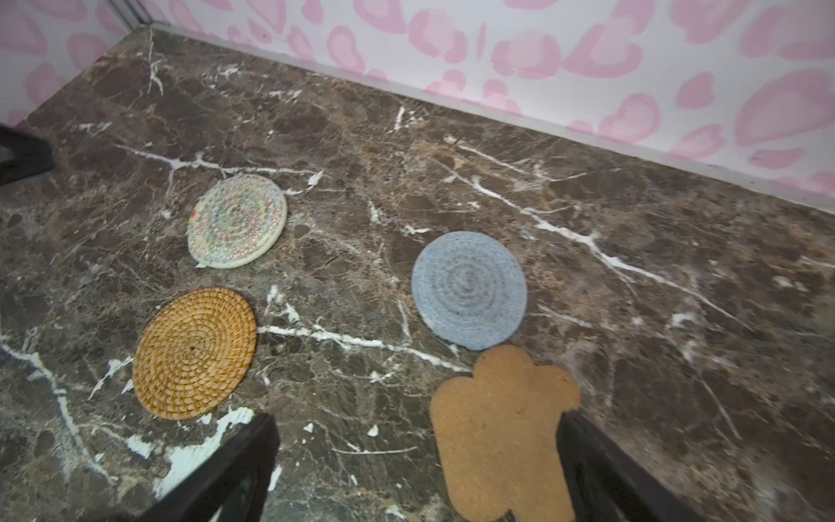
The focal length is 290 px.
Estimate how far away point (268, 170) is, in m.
0.34
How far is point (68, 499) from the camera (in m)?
0.22
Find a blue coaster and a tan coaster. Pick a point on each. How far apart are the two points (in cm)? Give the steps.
Blue coaster: at (469, 290), depth ≈ 27.1 cm
Tan coaster: at (501, 434), depth ≈ 22.4 cm
Gap in the image plane ≈ 9.9 cm
Depth gap = 27.1 - 22.4 = 4.7 cm
Straight-line distance = sqrt(gap in the image plane^2 + depth gap^2) = sqrt(9.9^2 + 4.7^2) = 11.0 cm
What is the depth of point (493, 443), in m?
0.22
